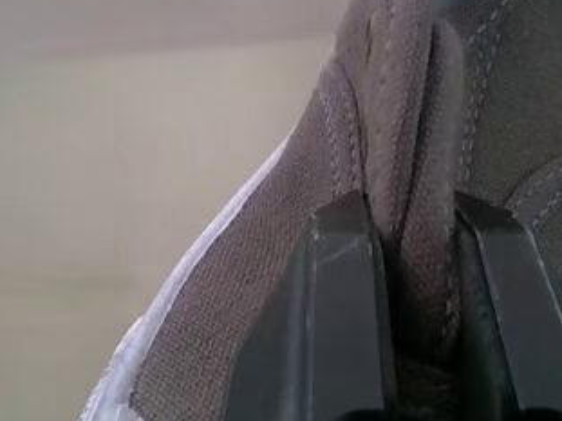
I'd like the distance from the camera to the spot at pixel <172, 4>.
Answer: About 255 mm
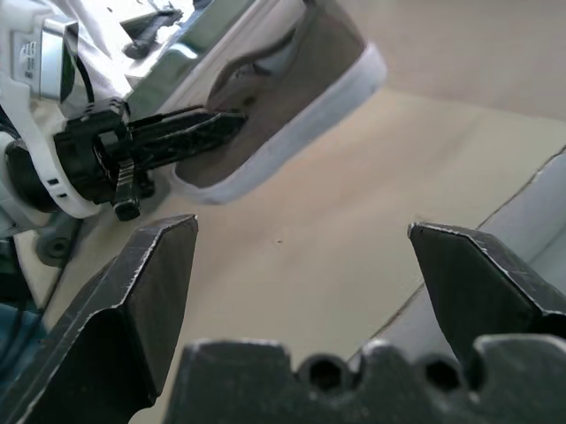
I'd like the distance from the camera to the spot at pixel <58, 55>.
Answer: About 174 mm
